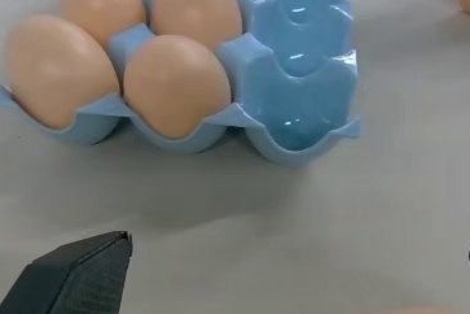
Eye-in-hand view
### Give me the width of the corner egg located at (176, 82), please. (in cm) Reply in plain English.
Somewhere near 3.5 cm.

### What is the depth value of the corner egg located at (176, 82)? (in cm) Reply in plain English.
I'd estimate 18.1 cm.

